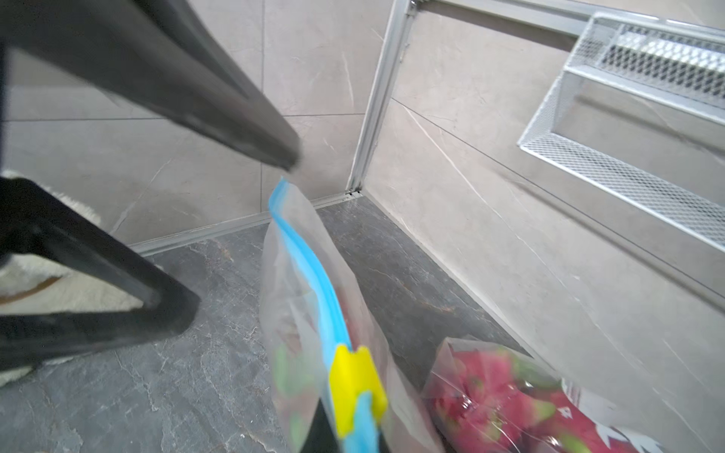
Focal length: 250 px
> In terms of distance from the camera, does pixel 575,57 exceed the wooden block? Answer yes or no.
I don't see a wooden block.
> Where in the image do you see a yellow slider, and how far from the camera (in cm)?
355,392, 7.4 cm
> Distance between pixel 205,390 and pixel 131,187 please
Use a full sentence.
The distance of pixel 205,390 from pixel 131,187 is about 33.1 cm.
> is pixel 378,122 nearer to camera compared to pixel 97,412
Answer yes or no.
No
